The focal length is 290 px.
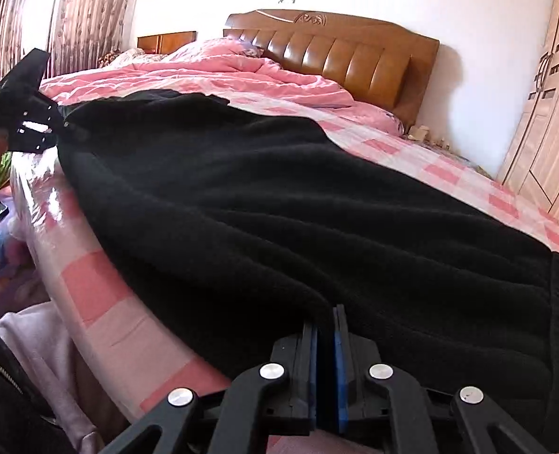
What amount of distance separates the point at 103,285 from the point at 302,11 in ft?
7.496

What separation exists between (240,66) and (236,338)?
170.6cm

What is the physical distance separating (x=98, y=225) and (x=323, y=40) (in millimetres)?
1989

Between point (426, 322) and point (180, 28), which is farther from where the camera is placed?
point (180, 28)

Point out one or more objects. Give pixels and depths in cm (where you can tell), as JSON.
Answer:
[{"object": "checked bed", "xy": [483, 181], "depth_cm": 42.8}, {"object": "black pants", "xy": [318, 224]}, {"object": "checked bedspread", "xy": [111, 290], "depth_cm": 15.8}]

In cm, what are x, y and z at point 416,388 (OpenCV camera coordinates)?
(3.5, 4.3, 6.2)

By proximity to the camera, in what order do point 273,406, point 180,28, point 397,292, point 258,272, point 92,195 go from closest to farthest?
point 273,406 < point 258,272 < point 397,292 < point 92,195 < point 180,28

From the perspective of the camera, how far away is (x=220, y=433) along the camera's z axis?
0.053m

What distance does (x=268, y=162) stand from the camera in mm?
278

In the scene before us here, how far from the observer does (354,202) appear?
0.218 m

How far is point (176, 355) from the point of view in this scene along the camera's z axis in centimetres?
13.2

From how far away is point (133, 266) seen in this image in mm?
170

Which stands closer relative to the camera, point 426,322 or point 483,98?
point 426,322

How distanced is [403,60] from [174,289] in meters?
1.795

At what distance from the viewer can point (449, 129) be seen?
59.99 inches

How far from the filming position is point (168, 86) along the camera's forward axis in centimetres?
70.5

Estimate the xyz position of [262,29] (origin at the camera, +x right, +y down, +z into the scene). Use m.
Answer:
(-0.195, -1.580, 1.945)

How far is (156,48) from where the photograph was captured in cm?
295.6
